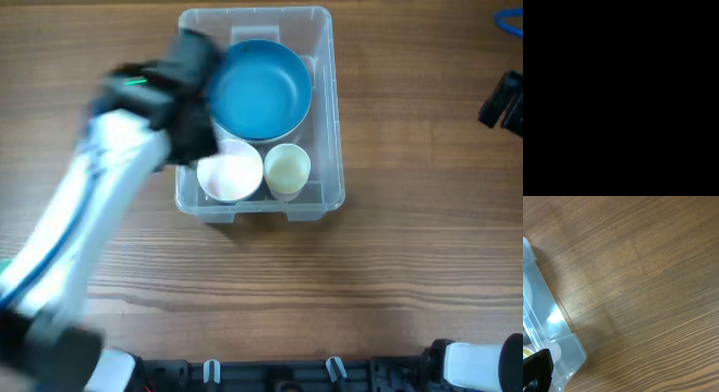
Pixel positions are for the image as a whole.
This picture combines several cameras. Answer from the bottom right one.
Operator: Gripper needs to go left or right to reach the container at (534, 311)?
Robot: Left
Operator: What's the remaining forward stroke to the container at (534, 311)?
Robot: Approximately 21.2cm
